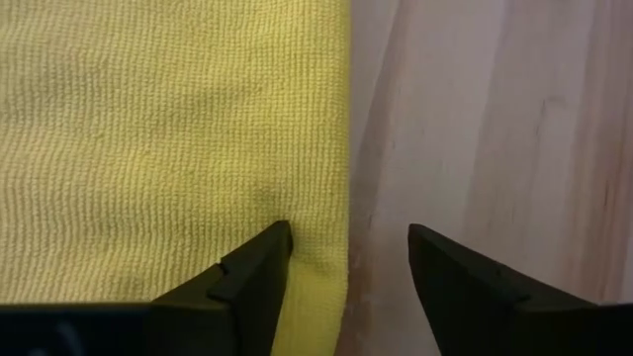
- does the spot at (243, 37) exceed 3 inches in distance from the camera
1) No
2) Yes
- 2)
- Give an estimate of the distance between the spot at (357, 220) and the spot at (129, 247).
1) 7 inches
2) 14 inches
3) 3 inches
4) 29 inches
- 3)
- Distance between the spot at (243, 37) and the spot at (440, 133) please
1) 9 inches
2) 3 inches
3) 14 inches
4) 5 inches
- 2)
- Say whether the spot at (129, 247) is located less than 3 inches from the camera that shot this.
1) Yes
2) No
- 2)
- If I'm looking through this camera, how far away is the spot at (285, 139)?
1) 4 inches
2) 1 inch
3) 3 inches
4) 2 inches
- 1)
- which one is more distant the spot at (136, 162) or the spot at (440, 133)
1) the spot at (136, 162)
2) the spot at (440, 133)
- 2)
